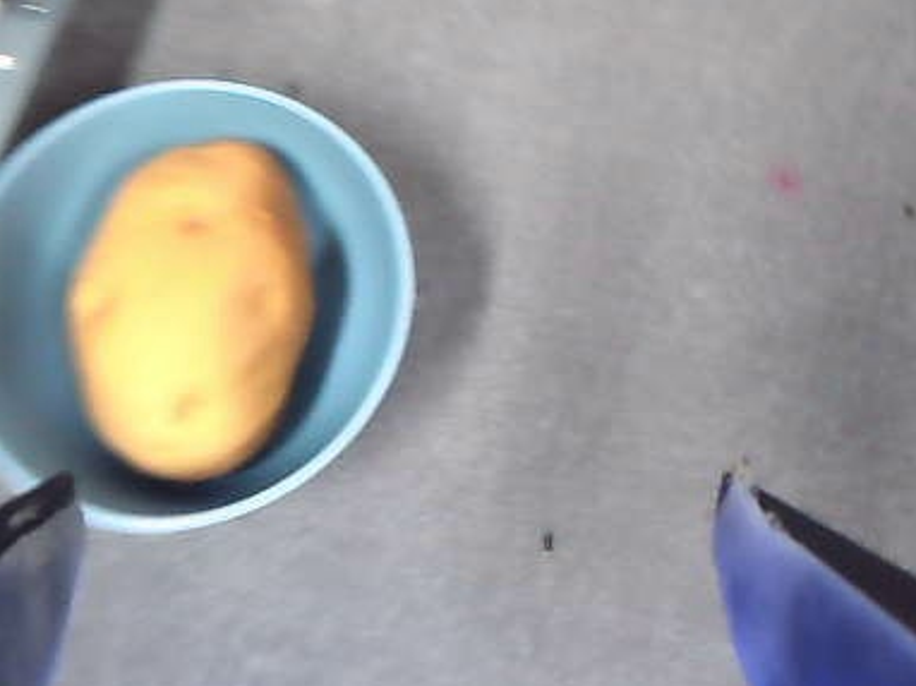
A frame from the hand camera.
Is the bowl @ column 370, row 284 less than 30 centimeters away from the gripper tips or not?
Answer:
Yes
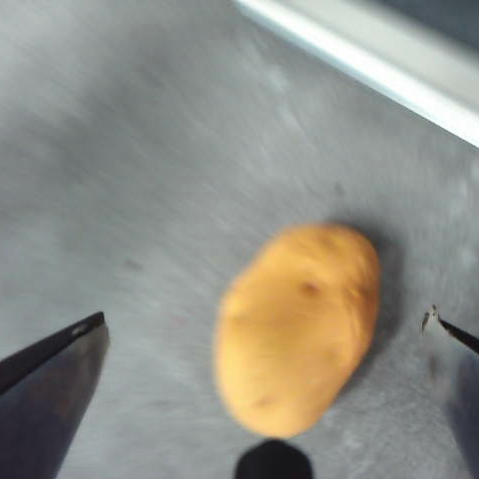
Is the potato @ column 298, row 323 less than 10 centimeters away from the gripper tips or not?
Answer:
Yes
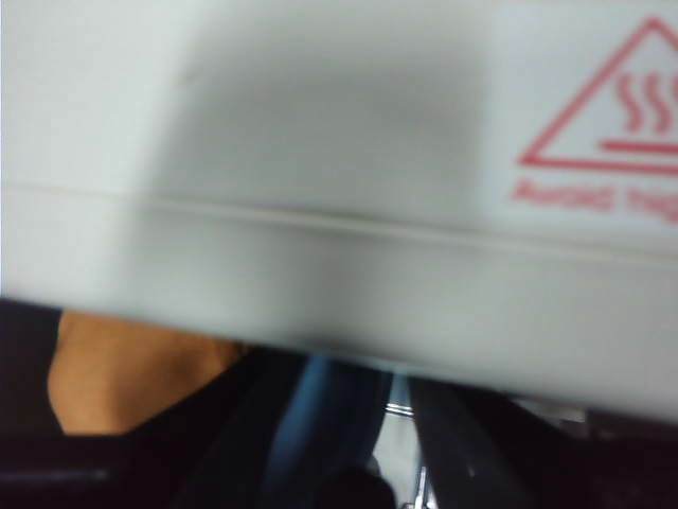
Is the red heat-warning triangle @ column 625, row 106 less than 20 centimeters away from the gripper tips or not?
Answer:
Yes
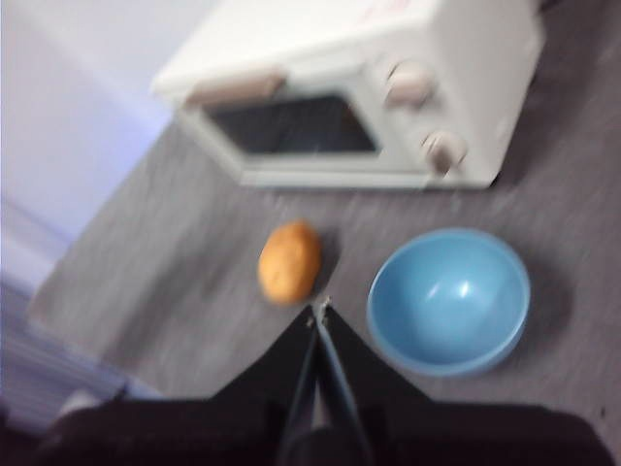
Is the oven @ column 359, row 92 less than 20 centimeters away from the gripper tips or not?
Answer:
No
